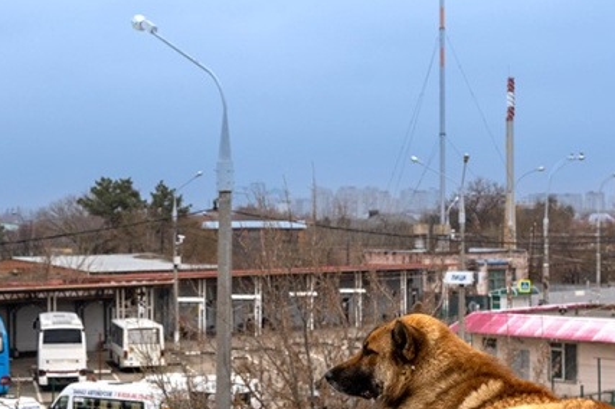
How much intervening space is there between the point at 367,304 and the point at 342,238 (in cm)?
2291

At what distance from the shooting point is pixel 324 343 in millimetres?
19194

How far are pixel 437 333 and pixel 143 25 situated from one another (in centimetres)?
1025

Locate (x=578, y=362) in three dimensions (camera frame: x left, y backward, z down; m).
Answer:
(-8.48, -37.04, 5.00)

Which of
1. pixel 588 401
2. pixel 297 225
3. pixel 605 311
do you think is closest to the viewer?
pixel 588 401

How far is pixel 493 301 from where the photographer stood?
52134 mm

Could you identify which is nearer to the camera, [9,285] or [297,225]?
[297,225]

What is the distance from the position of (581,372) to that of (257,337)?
19717 millimetres

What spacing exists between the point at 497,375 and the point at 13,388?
119 feet

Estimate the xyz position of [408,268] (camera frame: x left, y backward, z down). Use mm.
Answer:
(-3844, -44459, 2492)

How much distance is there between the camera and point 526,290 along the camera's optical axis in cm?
4371

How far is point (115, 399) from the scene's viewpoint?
91.5 feet

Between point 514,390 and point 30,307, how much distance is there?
1928 inches

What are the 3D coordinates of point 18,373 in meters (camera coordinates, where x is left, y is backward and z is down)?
(11.69, -44.35, 6.88)

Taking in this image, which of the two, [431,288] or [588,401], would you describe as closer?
[588,401]

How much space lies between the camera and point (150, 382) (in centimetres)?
2295

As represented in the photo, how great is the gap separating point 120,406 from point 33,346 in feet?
86.8

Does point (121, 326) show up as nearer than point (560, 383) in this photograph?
No

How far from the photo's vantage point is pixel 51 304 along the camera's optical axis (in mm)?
48767

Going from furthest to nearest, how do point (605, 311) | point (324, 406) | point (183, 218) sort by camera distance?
point (183, 218) > point (605, 311) > point (324, 406)

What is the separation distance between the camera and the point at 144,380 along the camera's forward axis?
26559 millimetres

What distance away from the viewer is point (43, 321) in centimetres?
4014

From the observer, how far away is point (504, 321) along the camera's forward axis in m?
38.7
